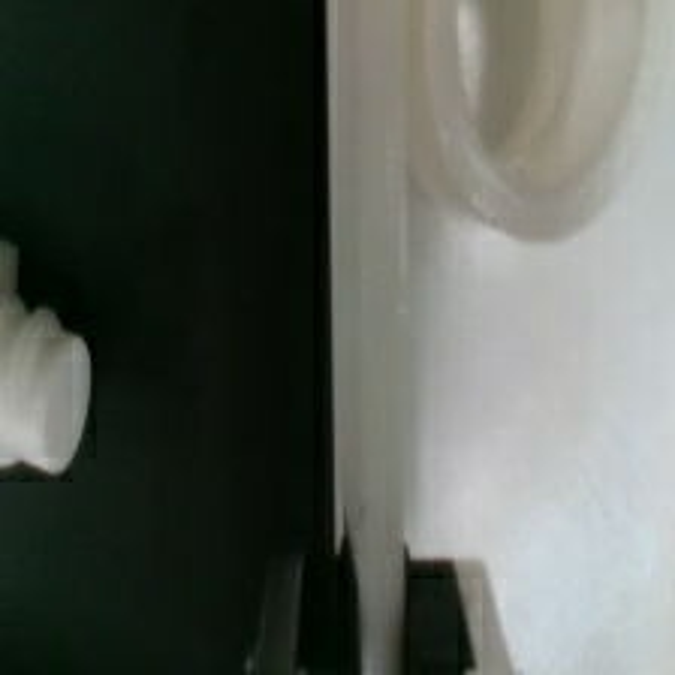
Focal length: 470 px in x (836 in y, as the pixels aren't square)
(1) What's the z-distance of the spot at pixel (25, 248) from the camera? (Unit: mm) Roughly is fine.
Solution: 131 mm
(2) What's the z-distance of the spot at pixel (320, 408) from the camera? (Unit: mm) Roughly is fine.
Solution: 131 mm
(3) What's the z-distance of the spot at pixel (31, 519) from the camera? (Unit: mm) Roughly is fine.
Solution: 142 mm
(4) What's the z-distance of the spot at pixel (212, 106) from the camera? (Unit: mm) Roughly is fine.
Solution: 122 mm
(5) What's the z-distance of the spot at pixel (531, 46) from the camera? (Unit: mm) Roughly is fine.
Solution: 111 mm
(6) What's the z-distance of the spot at pixel (16, 640) from the camera? (Unit: mm) Roughly is fine.
Solution: 148 mm
(7) Distance of the spot at pixel (179, 128) from the lens? (Unit: mm) Roughly is fine.
Solution: 124 mm
